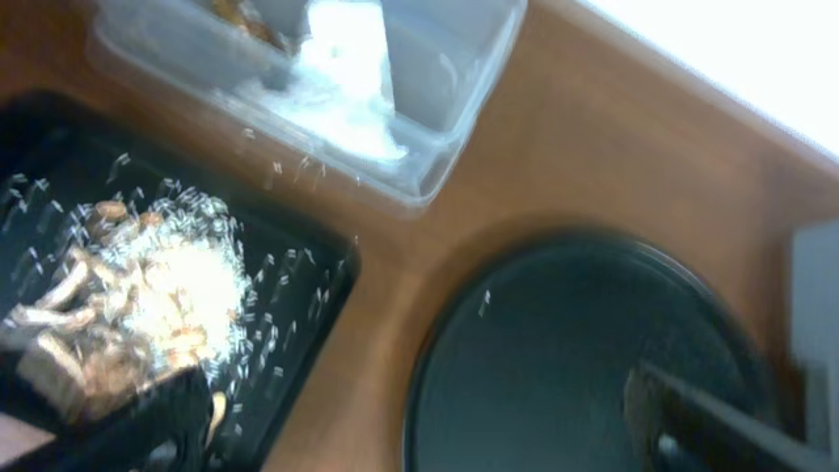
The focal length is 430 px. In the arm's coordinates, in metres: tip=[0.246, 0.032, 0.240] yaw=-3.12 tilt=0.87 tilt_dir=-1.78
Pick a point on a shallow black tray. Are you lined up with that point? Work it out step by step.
Shallow black tray: at (62, 144)
Going straight down, the gripper lands at: (329, 400)
Error right in the picture: about -0.224 m
Error up in the picture: about 0.184 m
Picture right, in the arm's axes = (cos(yaw), sin(yaw)) = (cos(-3.12), sin(-3.12)) = (-1.000, -0.022)
Picture up, in the arm's axes = (-sin(yaw), cos(yaw)) = (0.022, -1.000)
Move = error right * picture right + error up * picture up = -0.224 * (-1.000, -0.022) + 0.184 * (0.022, -1.000) = (0.228, -0.179) m
Goal = tip + move = (0.246, 0.032) + (0.228, -0.179) = (0.474, -0.147) m
Distance to move = sqrt(0.228^2 + (-0.179)^2) = 0.290 m
Lined up (within 0.02 m)? 0.290 >= 0.02, so no
